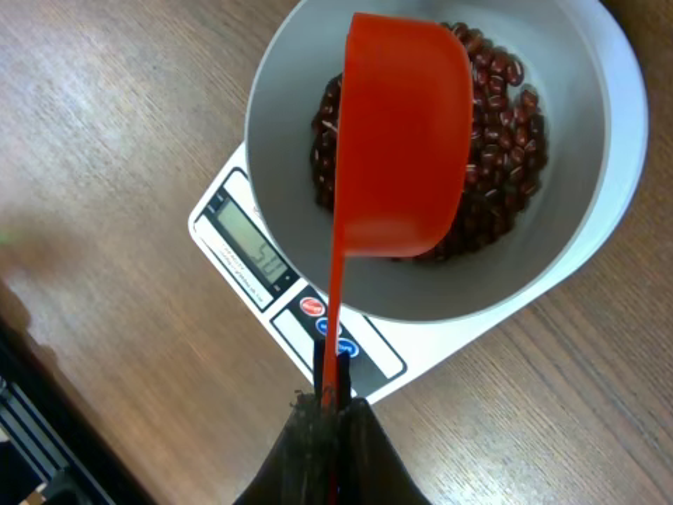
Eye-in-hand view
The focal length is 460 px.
The distance from the camera to point column 568, row 397 is 9 inches.
Point column 468, row 368 has a depth from the camera of 10 inches.
Of point column 55, row 453 and point column 532, row 417, the more remote from the camera is point column 55, row 453.
Point column 232, row 119 sits 11 inches from the camera.
The distance from point column 55, row 453 to point column 568, row 397 is 16 inches.
The actual distance between point column 299, row 323 and point column 232, row 119 is close to 5 inches.
